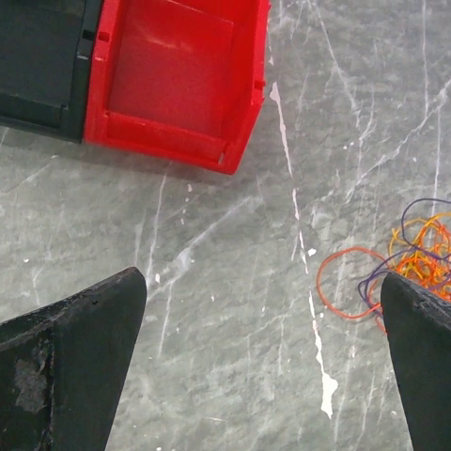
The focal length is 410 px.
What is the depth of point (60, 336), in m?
0.09
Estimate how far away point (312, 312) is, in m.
0.38
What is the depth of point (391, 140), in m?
0.46
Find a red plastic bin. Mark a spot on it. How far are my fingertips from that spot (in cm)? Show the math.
Where the fingertips would meet: at (261, 275), depth ≈ 14.9 cm
Red plastic bin: at (178, 65), depth ≈ 37.4 cm
Ahead = object depth - fingertip depth = 37.4 - 14.9 = 22.5 cm
Right of the fingertips ≈ -8.6 cm
Down from the fingertips ≈ -16.8 cm
Distance = sqrt(ahead^2 + right^2 + down^2) = sqrt(22.5^2 + (-8.6)^2 + (-16.8)^2) = 29.4 cm
